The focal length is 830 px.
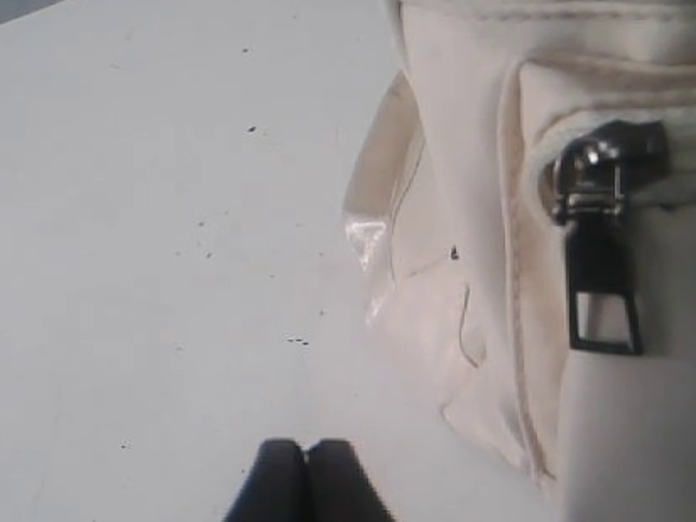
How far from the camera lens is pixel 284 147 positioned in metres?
0.37

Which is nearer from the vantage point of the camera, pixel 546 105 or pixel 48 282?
pixel 546 105

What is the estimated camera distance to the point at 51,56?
51.7cm

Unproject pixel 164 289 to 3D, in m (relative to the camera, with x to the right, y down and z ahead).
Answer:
(-0.072, 0.011, 0.323)

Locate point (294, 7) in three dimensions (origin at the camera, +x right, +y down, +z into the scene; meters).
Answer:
(-0.029, -0.137, 0.453)

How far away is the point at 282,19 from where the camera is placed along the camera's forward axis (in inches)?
17.68

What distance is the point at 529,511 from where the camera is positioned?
216 mm

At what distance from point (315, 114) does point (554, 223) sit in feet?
0.91

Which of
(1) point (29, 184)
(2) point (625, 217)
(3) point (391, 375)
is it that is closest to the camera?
(2) point (625, 217)

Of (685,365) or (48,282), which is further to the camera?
(48,282)

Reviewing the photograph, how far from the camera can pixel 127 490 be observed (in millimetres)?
259

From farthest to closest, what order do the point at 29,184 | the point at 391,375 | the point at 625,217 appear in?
the point at 29,184 > the point at 391,375 > the point at 625,217

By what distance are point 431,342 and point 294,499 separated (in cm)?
12.3

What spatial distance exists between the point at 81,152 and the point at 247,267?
0.15 metres

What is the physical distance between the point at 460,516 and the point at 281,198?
16.2 cm

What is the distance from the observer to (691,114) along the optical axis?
10.5 cm

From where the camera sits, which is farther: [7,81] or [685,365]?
[7,81]

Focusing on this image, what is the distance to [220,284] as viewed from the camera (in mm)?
315

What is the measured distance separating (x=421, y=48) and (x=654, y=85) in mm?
41

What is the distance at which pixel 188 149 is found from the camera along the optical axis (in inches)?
15.35

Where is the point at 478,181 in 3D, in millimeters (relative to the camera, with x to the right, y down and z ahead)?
(21, -13, 134)

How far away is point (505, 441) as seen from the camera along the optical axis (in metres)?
0.17

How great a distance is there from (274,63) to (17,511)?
0.811 ft
